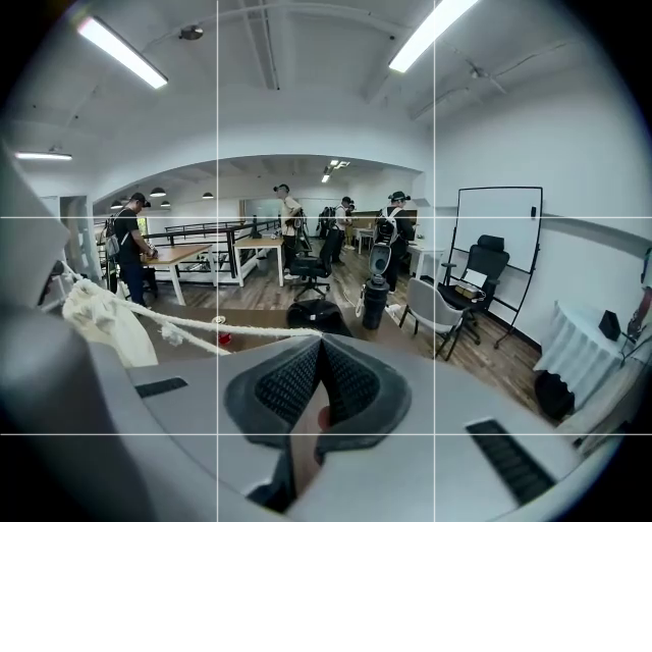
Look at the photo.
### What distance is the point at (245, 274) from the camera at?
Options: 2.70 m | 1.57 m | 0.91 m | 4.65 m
2.70 m

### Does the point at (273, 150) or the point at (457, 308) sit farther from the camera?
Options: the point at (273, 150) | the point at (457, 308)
the point at (273, 150)

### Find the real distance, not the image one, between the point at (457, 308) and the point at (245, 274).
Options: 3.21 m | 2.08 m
3.21 m

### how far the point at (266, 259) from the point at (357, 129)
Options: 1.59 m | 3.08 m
3.08 m

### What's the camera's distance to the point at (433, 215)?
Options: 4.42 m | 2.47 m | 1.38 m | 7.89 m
2.47 m

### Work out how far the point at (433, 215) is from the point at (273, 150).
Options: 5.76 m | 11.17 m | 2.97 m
2.97 m

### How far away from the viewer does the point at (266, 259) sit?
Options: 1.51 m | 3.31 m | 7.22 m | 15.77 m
3.31 m

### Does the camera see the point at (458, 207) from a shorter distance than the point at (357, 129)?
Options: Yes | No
Yes

